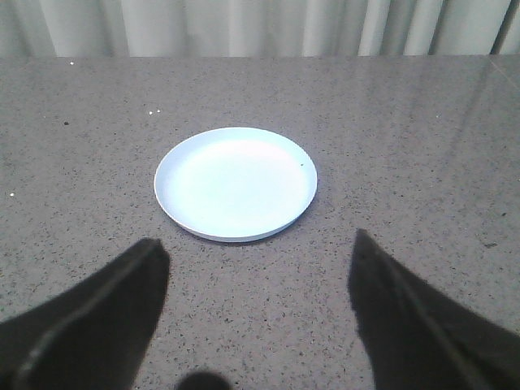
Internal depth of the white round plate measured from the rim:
0.02 m
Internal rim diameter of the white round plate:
0.17 m
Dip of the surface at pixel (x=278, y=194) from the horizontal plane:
2°
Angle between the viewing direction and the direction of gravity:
45°
